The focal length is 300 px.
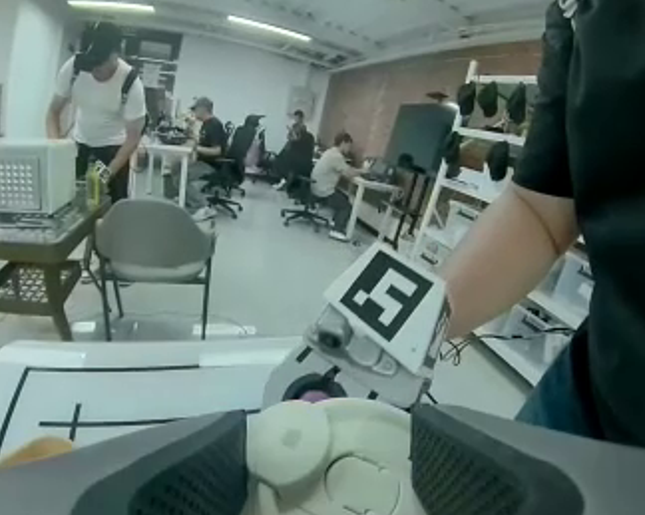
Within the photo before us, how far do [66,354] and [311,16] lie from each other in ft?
17.654

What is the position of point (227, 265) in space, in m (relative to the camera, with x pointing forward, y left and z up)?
(2.561, 0.826, -0.067)

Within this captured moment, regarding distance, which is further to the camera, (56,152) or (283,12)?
(283,12)

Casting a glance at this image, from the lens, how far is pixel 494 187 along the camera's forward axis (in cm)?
205.2

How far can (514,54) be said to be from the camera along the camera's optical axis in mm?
2474

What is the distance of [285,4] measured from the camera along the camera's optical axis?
12.272 ft

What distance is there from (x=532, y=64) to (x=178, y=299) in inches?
148.43

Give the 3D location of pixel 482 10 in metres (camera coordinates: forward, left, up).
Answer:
(2.582, -1.769, 2.775)

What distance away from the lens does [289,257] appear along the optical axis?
298.3 cm

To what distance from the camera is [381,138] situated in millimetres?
4285

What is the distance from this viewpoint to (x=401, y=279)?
21.2cm

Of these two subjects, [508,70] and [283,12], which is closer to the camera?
[508,70]

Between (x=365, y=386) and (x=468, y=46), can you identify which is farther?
(x=468, y=46)

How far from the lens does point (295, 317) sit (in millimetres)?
2115

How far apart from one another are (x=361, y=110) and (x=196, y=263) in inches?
175.74

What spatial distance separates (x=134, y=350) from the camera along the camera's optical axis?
0.351 metres

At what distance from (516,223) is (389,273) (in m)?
0.191
